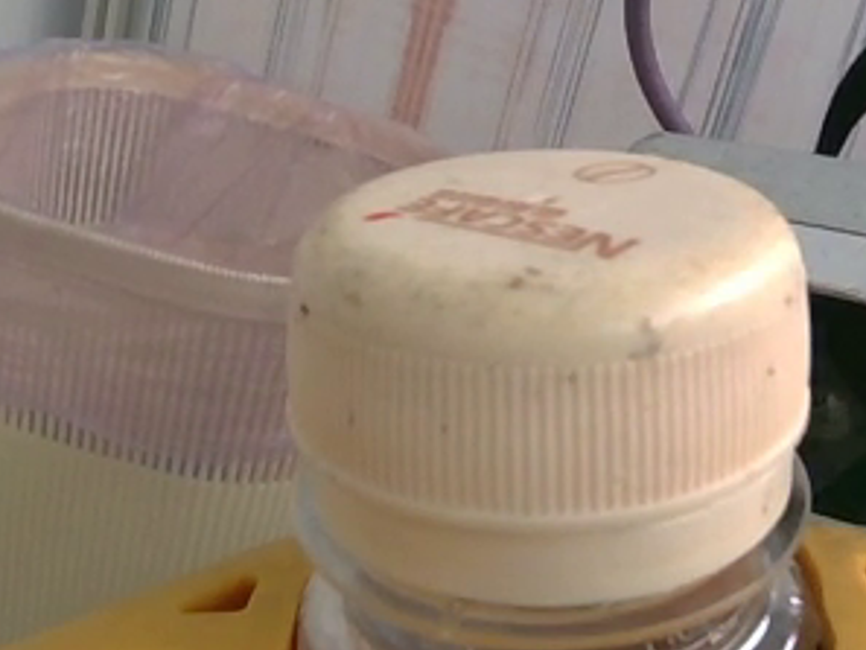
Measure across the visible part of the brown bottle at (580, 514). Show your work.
Actual size ~ 3.1 cm
Edges: (302, 517), (804, 513)
Size in the image = sqrt((804 - 302)**2 + (517 - 513)**2) = 502 px
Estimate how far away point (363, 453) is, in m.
0.062
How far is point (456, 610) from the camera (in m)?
0.062
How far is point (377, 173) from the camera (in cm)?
66.1
